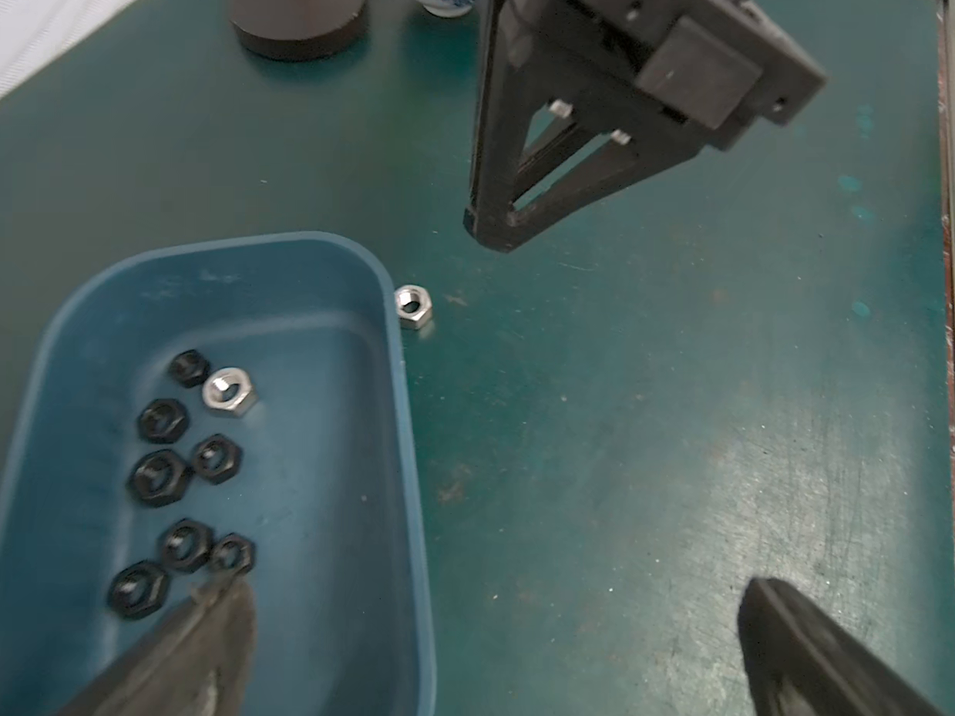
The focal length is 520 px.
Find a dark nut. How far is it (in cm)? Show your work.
Location: (159, 481)
Opposite edges: (140, 459), (180, 499)
Apparent size = √((180 - 140)² + (499 - 459)²) = 57 px
True size ≈ 2.9 cm
Depth = focal length × true size / apparent size = 520 × 2.9 / 57 = 26.5 cm
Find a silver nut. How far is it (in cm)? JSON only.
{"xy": [230, 398], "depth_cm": 29.1}
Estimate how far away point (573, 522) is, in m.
0.270
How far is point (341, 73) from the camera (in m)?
0.432
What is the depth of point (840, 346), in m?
0.329
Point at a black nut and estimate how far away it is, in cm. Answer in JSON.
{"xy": [138, 587], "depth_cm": 24.3}
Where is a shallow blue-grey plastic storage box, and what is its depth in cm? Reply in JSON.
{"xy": [282, 304], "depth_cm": 30.5}
